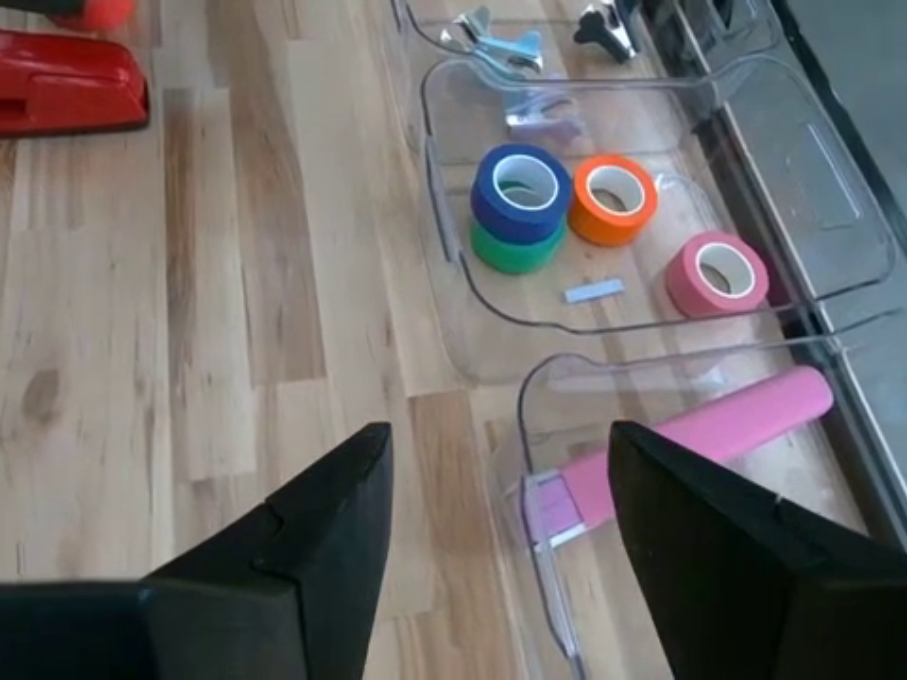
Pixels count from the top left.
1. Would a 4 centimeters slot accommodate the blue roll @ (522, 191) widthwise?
no
